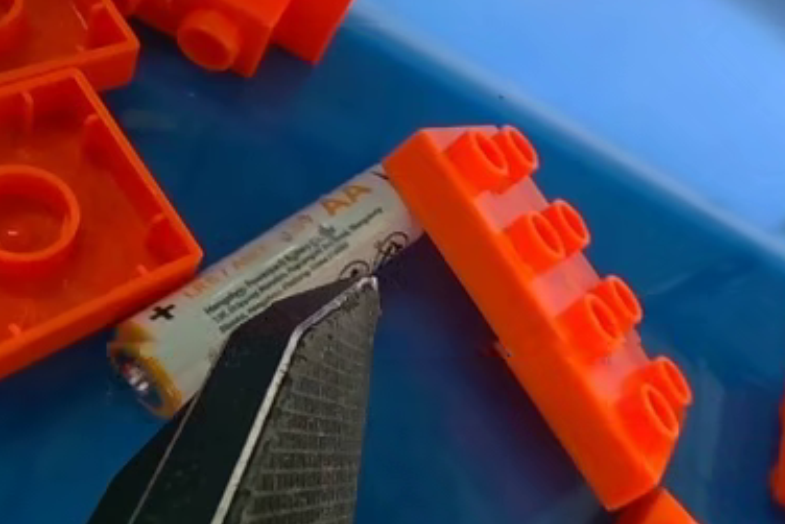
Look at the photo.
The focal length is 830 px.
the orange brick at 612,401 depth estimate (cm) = 13
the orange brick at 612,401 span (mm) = 63
